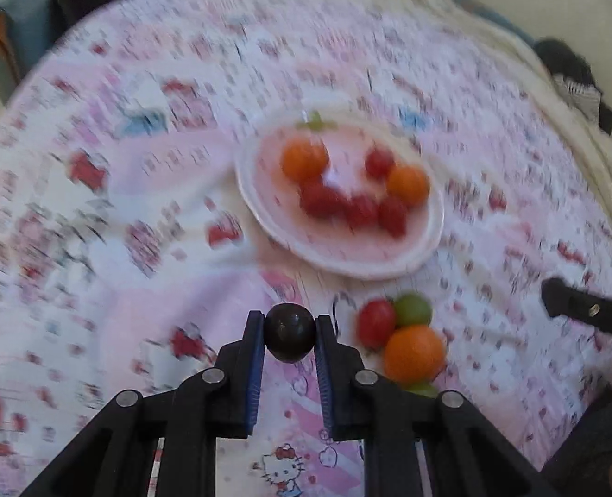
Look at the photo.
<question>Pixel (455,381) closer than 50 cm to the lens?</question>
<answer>yes</answer>
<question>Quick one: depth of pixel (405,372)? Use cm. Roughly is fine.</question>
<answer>16 cm</answer>
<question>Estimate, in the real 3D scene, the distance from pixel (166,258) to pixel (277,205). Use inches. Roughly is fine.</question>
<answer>4 in</answer>
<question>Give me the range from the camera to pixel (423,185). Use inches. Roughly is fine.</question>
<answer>10 in</answer>
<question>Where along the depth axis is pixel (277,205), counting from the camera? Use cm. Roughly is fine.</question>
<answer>24 cm</answer>
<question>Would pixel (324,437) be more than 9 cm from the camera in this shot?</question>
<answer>yes</answer>
